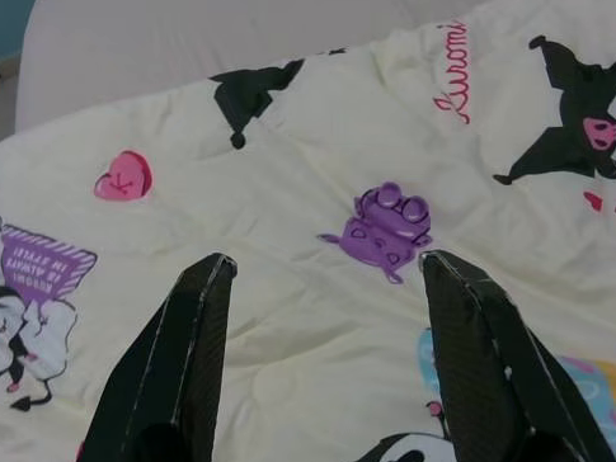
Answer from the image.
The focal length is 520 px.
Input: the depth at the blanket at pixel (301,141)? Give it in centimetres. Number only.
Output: 57.6
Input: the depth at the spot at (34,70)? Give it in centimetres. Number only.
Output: 83.1
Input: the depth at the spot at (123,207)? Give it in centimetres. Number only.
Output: 55.7
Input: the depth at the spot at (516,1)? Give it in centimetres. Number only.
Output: 67.4
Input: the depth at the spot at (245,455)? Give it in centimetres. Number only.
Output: 39.0
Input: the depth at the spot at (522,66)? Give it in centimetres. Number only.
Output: 58.4
